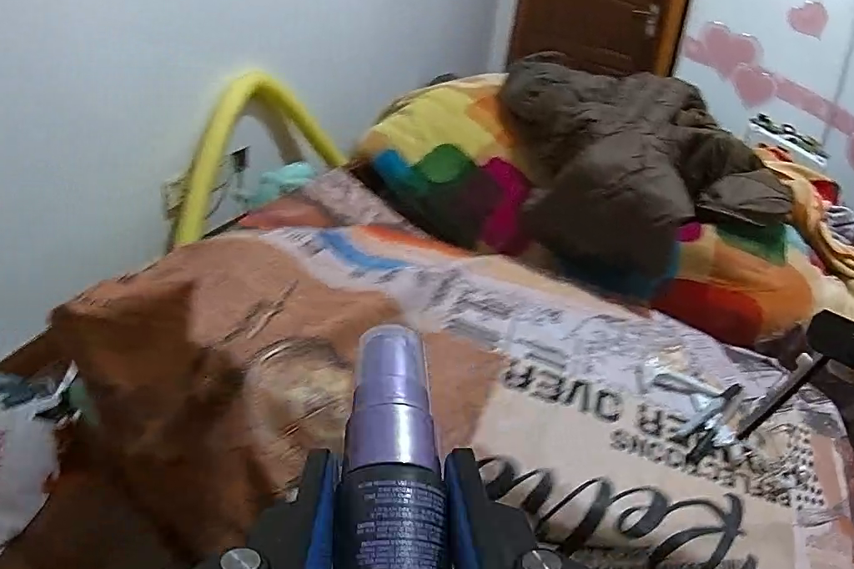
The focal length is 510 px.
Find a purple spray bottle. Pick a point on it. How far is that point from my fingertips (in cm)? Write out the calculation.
Where the fingertips would meet: pixel (392, 470), depth ~ 13.1 cm
Purple spray bottle: pixel (392, 509), depth ~ 9.9 cm
Ahead = object depth - fingertip depth = 9.9 - 13.1 = -3.2 cm
Right of the fingertips ~ 0.0 cm
Down from the fingertips ~ 0.0 cm
Straight-line distance = sqrt(ahead**2 + right**2 + down**2) = sqrt((-3.2)**2 + 0.0**2 + 0.0**2) = 3.2 cm
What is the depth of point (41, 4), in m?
0.652
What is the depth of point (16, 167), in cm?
78.6
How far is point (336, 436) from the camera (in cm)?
40.1
